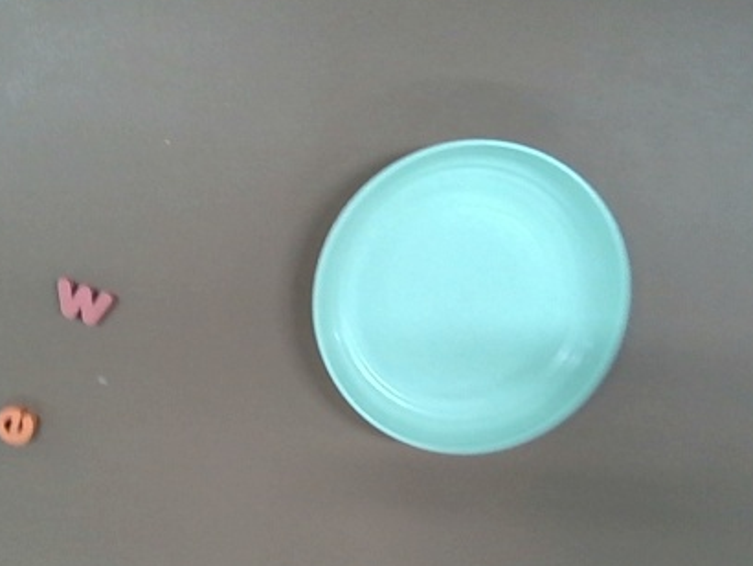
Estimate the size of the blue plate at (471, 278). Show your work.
Actual size ~ 19.8 cm
Edges: (313, 296), (629, 296)
Size in the image = 629 - 313 = 316 px
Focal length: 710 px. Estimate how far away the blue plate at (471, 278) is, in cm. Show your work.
Depth = focal length * actual size / size in the image = 710 * 19.8 / 316 = 44.5 cm
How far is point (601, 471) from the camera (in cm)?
50.7
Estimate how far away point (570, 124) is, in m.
0.440
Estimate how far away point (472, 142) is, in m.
0.418
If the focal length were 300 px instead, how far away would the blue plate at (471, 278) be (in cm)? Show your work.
Depth = focal length * actual size / size in the image = 300 * 19.8 / 316 = 18.8 cm
